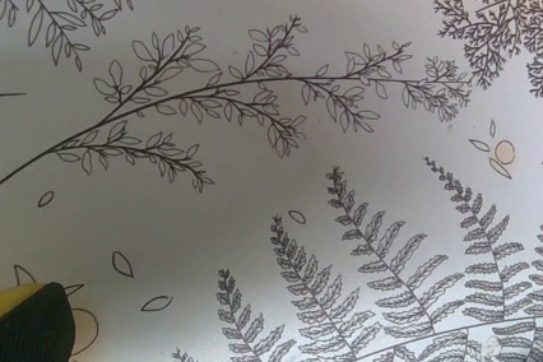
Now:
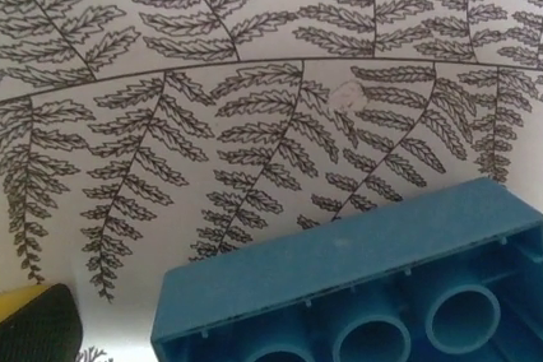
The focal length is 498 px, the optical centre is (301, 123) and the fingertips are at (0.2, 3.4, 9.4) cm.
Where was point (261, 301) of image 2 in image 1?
out of view
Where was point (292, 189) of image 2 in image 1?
out of view
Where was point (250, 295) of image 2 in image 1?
out of view
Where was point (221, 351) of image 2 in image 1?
out of view
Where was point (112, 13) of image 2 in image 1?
[368, 315]
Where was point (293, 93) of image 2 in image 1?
[463, 349]
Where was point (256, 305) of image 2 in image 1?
out of view
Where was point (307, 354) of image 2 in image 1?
out of view
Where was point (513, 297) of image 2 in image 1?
out of view
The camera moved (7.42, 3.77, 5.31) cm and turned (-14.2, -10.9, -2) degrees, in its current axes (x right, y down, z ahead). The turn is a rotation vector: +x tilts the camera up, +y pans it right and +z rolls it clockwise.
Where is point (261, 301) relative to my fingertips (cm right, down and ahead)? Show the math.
Match in image 1: out of view, so can't triangulate
Estimated depth ~ 7.8 cm
Right of the camera = (x - centre x) * depth / focal length = (261 - 301) * 7.8 / 498 = -0.6 cm
Down from the camera = (y - centre y) * depth / focal length = (301 - 123) * 7.8 / 498 = 2.8 cm
Offset = (right, down, depth) - fingertips = (-0.6, 2.8, 7.8) - (0.2, 3.4, 9.4) = (-0.8, -0.6, -1.6) cm
Would the fingertips close on that exact spot? maybe
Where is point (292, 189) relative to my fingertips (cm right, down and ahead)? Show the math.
Match in image 1: out of view, so can't triangulate
Estimated depth ~ 9.6 cm
Right of the camera = (x - centre x) * depth / focal length = (292 - 301) * 9.6 / 498 = -0.2 cm
Down from the camera = (y - centre y) * depth / focal length = (189 - 123) * 9.6 / 498 = 1.3 cm
Offset = (right, down, depth) - fingertips = (-0.2, 1.3, 9.6) - (0.2, 3.4, 9.4) = (-0.4, -2.1, 0.2) cm
Would the fingertips close on that exact spot? no
